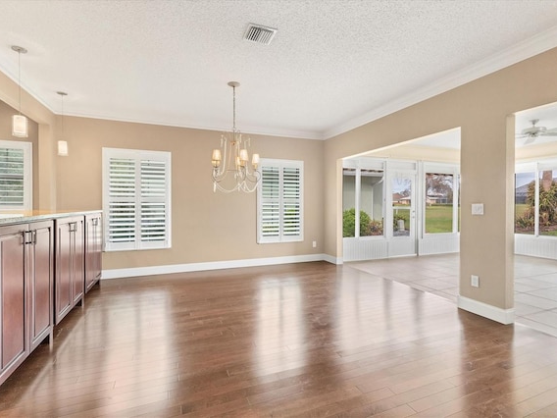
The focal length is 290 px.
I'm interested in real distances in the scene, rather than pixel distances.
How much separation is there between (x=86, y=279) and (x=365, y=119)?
499 centimetres

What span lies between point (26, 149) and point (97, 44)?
9.69 ft

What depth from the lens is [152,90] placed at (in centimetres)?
411

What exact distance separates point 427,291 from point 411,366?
92.2 inches

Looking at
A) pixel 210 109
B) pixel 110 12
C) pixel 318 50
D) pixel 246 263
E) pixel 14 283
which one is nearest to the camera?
pixel 14 283

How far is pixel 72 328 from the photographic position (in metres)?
3.01

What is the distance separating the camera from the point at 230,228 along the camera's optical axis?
589 centimetres

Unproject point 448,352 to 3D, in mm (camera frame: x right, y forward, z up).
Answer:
(1477, 2591, -1248)

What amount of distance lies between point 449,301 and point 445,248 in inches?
176

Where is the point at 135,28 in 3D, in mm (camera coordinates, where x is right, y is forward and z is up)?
(-1310, 2679, 1652)

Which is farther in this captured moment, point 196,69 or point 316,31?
point 196,69

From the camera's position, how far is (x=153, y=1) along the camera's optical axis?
2.33m

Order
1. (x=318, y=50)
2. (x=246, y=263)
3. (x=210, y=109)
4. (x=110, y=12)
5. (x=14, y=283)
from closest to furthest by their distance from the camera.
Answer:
(x=14, y=283)
(x=110, y=12)
(x=318, y=50)
(x=210, y=109)
(x=246, y=263)

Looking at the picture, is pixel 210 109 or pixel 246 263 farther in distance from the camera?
pixel 246 263

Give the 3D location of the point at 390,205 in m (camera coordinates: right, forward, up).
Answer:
(2.73, 7.23, 0.08)

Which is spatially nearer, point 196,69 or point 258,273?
point 196,69

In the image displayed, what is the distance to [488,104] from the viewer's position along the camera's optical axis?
3.36 m

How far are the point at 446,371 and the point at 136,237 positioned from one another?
190 inches

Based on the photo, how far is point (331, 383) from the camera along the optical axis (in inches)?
83.7

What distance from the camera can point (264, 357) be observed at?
8.12 feet

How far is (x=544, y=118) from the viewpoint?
5.21 meters

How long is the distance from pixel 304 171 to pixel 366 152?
1554mm

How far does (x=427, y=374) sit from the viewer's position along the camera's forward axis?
2.26 metres
